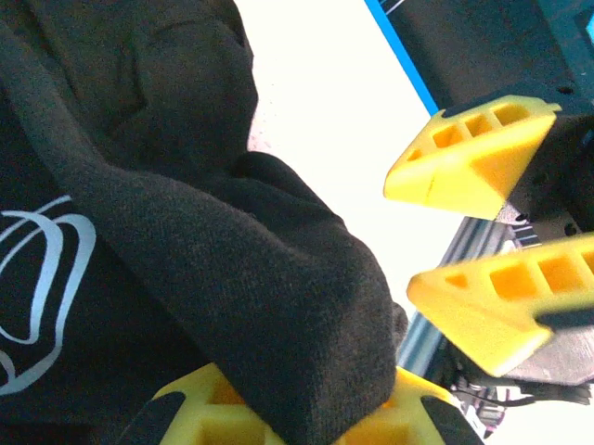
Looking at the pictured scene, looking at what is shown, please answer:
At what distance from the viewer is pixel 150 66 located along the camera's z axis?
0.826ft

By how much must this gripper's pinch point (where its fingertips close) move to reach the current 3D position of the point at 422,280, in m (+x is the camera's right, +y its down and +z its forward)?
(0.037, -0.016, 0.017)

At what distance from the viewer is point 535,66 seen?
1.649ft

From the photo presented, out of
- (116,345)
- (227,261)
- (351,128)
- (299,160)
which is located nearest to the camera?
(227,261)

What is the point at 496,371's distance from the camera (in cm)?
10.7

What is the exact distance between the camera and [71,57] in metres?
0.23

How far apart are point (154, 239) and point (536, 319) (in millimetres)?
97

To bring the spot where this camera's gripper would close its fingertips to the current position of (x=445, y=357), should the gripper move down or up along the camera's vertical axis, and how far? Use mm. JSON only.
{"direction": "down", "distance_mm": 117}

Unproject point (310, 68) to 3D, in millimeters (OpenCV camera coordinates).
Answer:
(15, -171, 400)

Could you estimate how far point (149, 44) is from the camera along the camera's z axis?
259 millimetres

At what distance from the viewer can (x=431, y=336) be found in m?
0.41

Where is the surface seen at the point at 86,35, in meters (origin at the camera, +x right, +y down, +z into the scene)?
(-0.141, -0.126, 0.240)

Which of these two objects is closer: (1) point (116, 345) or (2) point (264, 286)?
(2) point (264, 286)

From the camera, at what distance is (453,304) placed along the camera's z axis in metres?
0.10

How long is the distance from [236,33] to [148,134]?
0.13 metres

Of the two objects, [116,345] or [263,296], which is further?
[116,345]

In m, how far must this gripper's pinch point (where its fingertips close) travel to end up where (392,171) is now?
0.08

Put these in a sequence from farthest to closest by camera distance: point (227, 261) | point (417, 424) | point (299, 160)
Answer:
point (299, 160) → point (227, 261) → point (417, 424)

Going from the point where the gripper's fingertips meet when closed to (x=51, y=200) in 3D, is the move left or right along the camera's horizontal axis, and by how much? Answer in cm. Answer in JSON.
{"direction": "left", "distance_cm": 11.1}

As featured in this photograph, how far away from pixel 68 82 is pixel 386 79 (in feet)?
1.32

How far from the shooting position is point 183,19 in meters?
0.28

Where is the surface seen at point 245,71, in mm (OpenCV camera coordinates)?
(-42, -123, 294)

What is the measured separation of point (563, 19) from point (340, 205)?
0.40 metres

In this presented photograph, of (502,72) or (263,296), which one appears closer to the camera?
(263,296)

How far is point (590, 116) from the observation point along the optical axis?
0.13 m

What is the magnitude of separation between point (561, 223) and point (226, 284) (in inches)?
5.85

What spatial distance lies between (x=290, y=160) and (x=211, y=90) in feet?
0.32
